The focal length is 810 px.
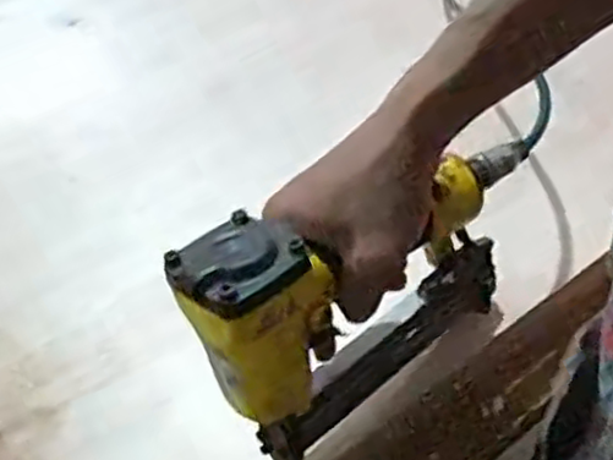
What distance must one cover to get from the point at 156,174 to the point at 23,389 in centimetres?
24.2

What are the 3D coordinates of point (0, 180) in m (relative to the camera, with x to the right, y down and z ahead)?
(-0.274, -0.043, 0.759)

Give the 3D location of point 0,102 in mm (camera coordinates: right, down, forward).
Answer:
(-299, -123, 833)

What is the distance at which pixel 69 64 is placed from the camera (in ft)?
2.872

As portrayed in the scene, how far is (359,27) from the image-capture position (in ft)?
3.042

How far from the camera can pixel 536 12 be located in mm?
415

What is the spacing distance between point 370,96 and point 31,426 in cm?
44.4

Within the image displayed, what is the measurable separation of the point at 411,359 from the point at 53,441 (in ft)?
0.806

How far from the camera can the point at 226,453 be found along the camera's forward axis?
52.1 cm

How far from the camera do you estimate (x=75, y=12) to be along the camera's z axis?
3.120 ft

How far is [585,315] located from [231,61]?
46.0 centimetres

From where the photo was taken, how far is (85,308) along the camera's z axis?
631mm

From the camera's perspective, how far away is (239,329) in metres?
0.388

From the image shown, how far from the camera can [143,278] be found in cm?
64.7

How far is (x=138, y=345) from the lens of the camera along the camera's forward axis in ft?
1.941

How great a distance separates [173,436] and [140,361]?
2.73 inches

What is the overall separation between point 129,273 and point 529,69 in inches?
14.19

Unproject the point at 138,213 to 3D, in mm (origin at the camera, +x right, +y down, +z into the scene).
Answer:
(-142, -13, 709)
